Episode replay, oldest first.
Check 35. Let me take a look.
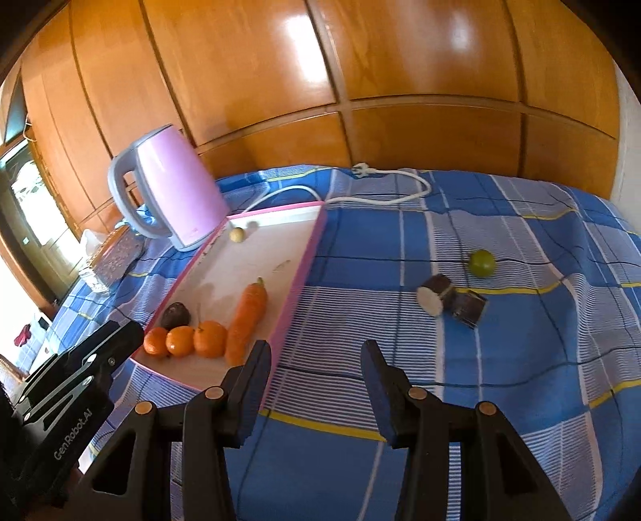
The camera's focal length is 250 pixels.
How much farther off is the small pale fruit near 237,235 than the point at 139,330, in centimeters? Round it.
Approx. 26 centimeters
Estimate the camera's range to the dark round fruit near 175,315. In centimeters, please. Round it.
Approx. 27 centimeters
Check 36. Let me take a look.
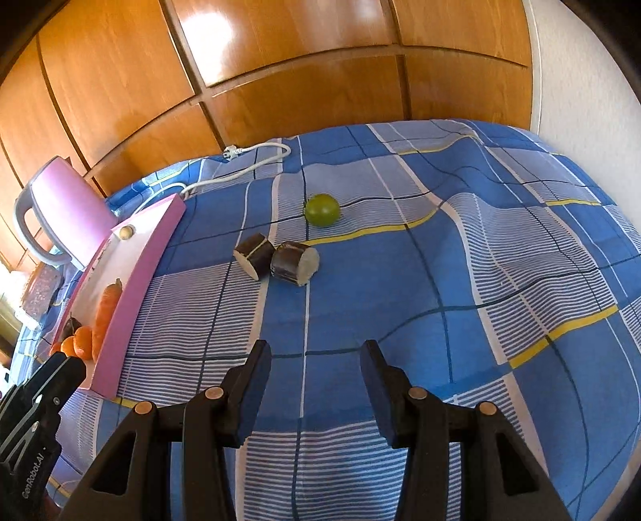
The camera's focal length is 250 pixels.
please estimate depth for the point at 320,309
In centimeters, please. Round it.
Approx. 17 centimeters
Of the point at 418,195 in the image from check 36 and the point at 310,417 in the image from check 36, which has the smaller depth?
The point at 310,417 in the image from check 36
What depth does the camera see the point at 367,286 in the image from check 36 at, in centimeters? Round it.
Approx. 18 centimeters
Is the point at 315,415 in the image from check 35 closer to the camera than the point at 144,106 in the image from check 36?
Yep
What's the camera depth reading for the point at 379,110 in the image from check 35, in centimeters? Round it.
Approx. 38 centimeters
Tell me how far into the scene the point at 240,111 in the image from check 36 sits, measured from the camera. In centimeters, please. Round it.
Approx. 38 centimeters
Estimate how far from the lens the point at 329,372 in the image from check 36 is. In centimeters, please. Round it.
Approx. 14 centimeters
